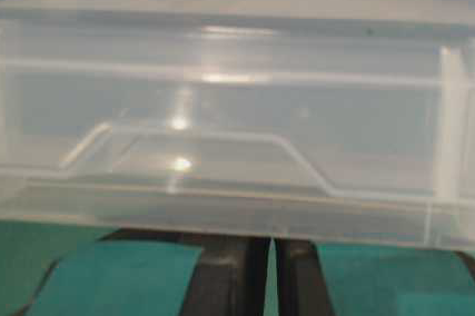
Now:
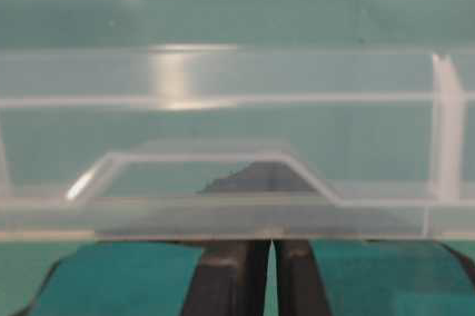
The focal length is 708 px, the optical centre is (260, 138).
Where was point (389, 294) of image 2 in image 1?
on the gripper
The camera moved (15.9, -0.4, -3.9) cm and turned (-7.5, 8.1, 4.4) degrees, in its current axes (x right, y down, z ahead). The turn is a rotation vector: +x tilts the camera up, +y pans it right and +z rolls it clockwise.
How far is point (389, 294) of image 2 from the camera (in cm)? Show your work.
Same point in image 1: it moves with the camera, so can't triangulate
Depth by eye ~ 8.1 cm
